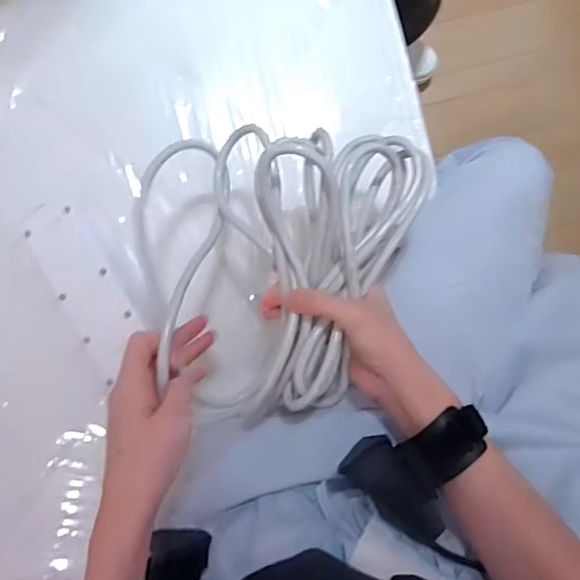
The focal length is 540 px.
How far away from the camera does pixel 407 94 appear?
52.5 cm

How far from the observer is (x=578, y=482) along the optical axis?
436mm

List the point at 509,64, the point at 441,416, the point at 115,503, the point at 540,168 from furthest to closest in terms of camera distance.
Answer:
the point at 509,64 > the point at 540,168 > the point at 441,416 > the point at 115,503

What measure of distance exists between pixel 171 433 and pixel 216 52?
13.72 inches

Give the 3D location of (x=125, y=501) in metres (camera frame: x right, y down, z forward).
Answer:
(-0.097, 0.123, 0.335)

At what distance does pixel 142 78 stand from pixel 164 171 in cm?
9.5

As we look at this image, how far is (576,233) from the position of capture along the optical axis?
1.271 m

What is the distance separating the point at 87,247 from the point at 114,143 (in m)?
0.116

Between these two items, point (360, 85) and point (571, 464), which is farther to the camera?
point (360, 85)

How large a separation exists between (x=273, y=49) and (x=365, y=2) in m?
0.109

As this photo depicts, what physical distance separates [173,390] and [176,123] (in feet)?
0.864

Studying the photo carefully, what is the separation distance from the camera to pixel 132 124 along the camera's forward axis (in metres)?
0.506

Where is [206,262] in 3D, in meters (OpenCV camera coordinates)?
(-0.077, -0.027, 0.495)

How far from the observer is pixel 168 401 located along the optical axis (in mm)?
362

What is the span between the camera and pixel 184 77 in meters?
0.495

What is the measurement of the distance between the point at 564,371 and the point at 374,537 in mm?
246

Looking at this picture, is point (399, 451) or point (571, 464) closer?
point (399, 451)

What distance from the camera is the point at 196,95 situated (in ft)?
1.629

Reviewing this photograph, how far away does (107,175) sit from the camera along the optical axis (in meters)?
0.507

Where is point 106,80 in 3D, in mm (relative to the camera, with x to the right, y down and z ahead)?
(-177, -203, 503)

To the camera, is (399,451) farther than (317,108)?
No

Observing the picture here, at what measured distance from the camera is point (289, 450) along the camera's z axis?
0.426 m

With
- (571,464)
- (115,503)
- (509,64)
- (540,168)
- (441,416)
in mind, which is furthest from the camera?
(509,64)
